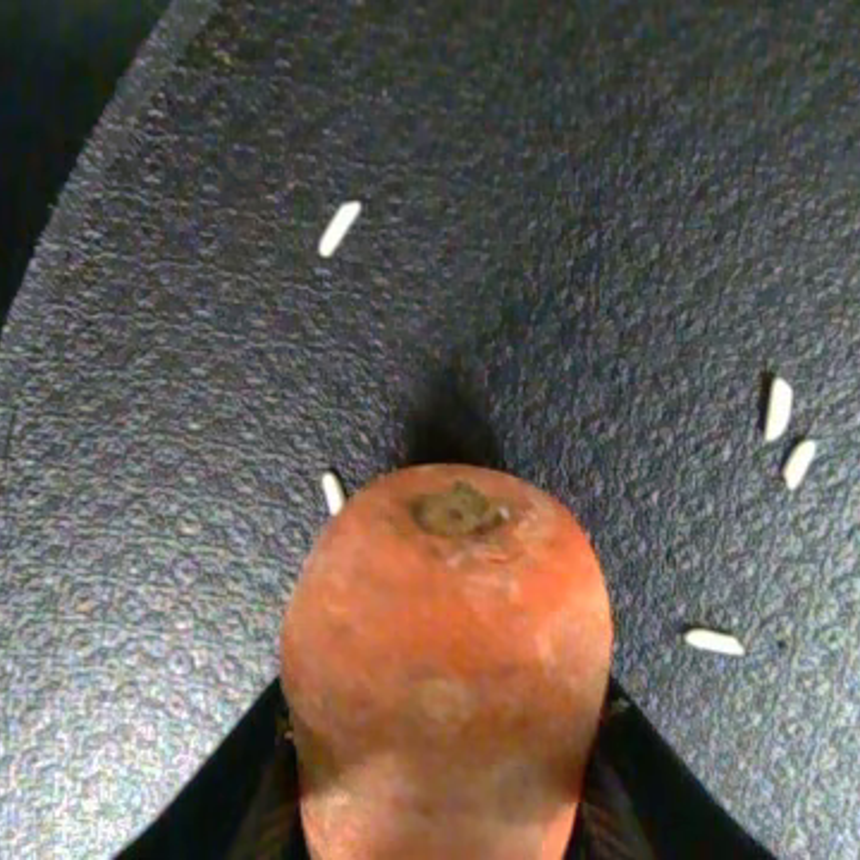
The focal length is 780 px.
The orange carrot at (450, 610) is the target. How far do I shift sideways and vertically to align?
Right 0.1 cm, up 2.6 cm.
